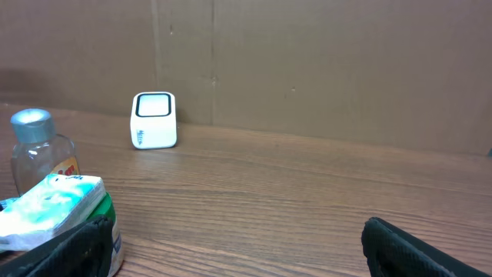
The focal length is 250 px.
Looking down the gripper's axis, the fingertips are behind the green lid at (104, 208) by 11.9 cm.
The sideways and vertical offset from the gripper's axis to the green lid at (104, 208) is 13.7 cm left and 9.3 cm down.
